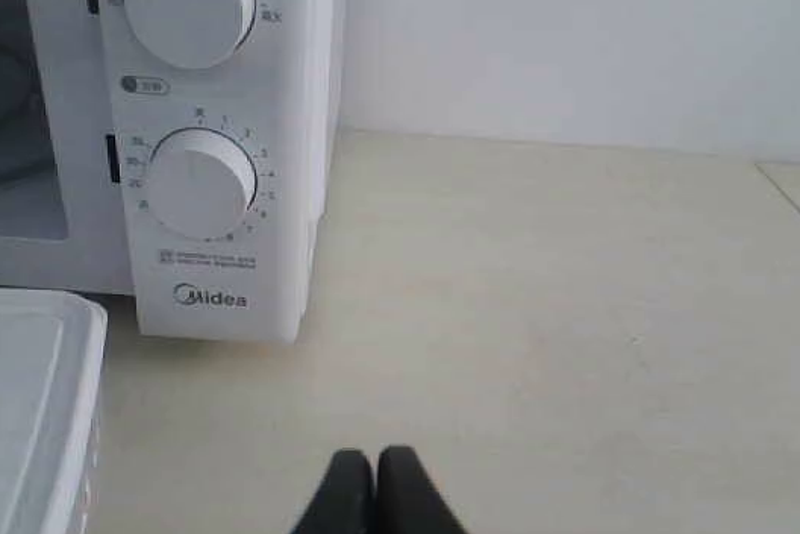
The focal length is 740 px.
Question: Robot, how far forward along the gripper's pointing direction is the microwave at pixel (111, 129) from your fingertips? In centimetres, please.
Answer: 25.2 centimetres

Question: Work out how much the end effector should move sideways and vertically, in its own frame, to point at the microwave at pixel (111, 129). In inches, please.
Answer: left 4.7 inches, up 1.0 inches

